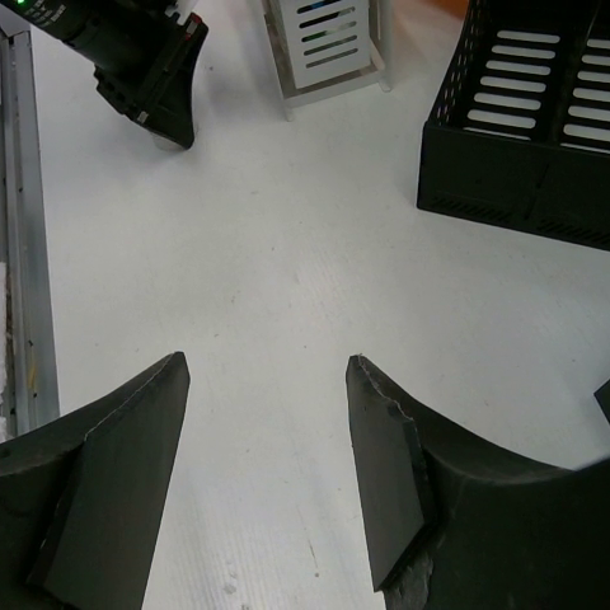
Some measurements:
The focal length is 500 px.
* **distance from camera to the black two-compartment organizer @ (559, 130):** 0.429 m
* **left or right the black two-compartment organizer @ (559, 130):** right
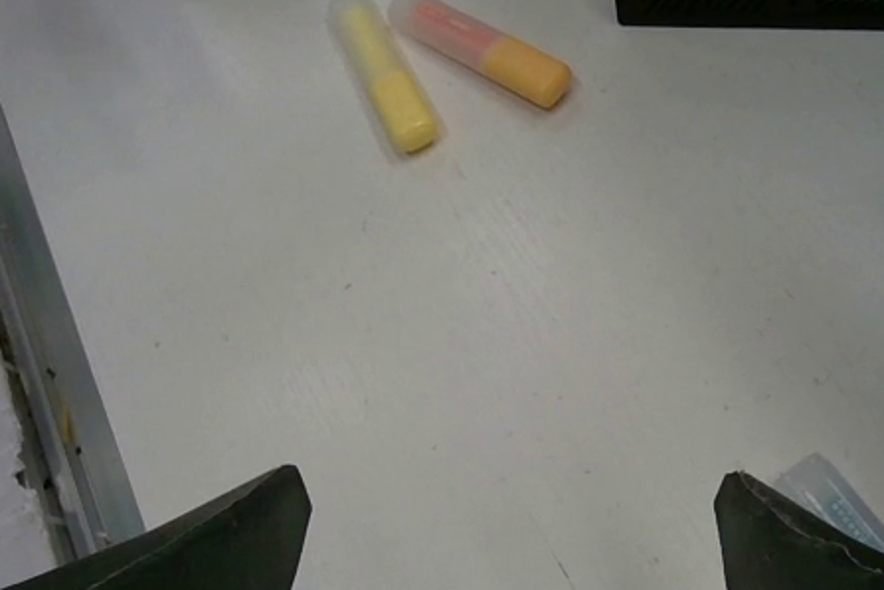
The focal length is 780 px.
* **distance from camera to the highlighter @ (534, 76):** 0.372 m
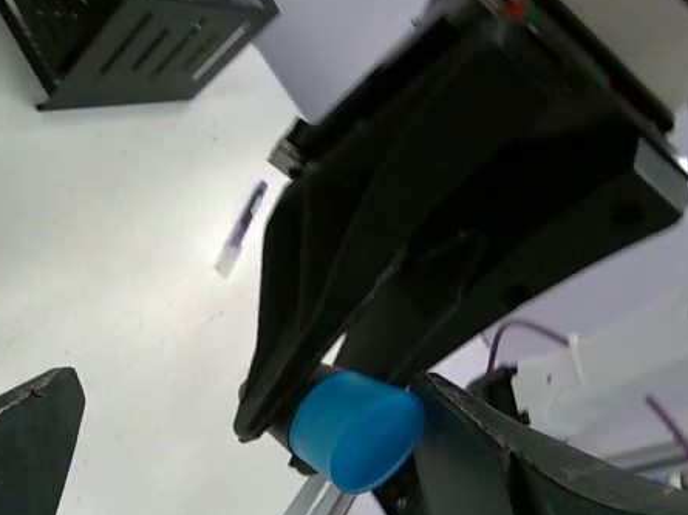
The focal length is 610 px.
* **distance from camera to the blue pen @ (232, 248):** 0.565 m
